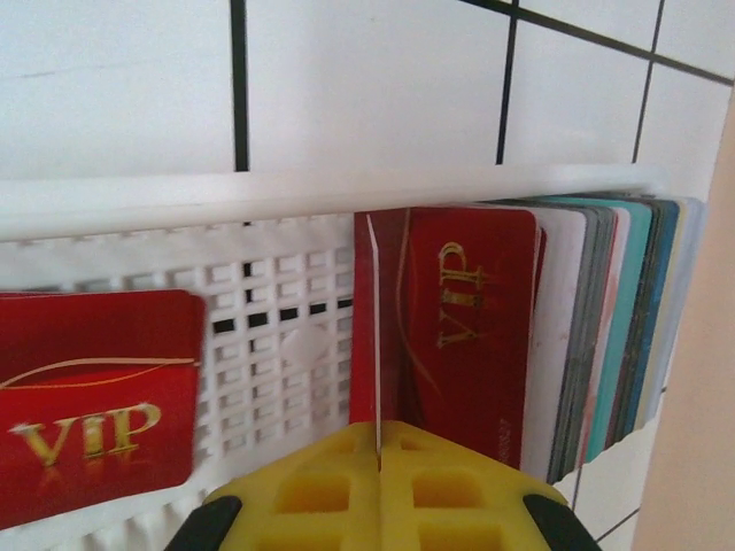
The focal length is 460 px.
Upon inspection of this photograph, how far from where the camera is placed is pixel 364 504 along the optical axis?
0.062 metres

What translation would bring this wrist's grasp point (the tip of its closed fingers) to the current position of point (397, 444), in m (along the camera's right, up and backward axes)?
(0.003, 0.005, 0.013)

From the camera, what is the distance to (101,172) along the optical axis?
0.101 metres

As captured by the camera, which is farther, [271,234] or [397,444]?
[271,234]

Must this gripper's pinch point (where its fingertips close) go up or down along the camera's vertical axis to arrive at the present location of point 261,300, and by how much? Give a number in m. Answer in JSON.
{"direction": "up", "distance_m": 0.029}

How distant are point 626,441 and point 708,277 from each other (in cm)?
12.8

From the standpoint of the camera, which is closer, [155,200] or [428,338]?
[155,200]

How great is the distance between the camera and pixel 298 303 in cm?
13.4

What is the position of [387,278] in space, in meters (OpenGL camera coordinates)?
(0.006, 0.001, -0.130)

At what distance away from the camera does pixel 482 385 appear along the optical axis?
11.6 centimetres

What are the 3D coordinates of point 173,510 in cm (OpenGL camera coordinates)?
(-5.4, -6.5, -12.7)

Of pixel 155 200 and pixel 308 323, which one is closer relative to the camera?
pixel 155 200

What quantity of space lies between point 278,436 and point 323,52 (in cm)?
11.4

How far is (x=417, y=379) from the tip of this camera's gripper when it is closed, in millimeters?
40

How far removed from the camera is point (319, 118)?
0.128m

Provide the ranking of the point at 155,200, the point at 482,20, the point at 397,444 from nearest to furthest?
the point at 397,444
the point at 155,200
the point at 482,20

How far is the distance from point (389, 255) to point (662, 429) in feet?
1.051

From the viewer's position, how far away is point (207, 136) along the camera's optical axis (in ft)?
0.367

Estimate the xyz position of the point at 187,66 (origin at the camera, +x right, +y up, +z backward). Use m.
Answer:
(-0.042, 0.051, -0.106)

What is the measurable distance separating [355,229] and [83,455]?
0.091m

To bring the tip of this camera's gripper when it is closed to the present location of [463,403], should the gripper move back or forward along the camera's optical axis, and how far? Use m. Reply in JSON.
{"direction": "forward", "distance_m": 0.027}

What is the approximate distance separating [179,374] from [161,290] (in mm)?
22

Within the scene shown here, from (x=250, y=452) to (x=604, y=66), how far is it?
0.209 m

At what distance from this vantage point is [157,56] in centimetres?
10.2

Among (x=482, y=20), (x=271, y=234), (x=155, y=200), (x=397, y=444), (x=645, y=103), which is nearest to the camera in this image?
(x=397, y=444)

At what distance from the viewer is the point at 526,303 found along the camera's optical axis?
0.106 meters

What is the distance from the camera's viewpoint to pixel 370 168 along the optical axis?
0.462 ft
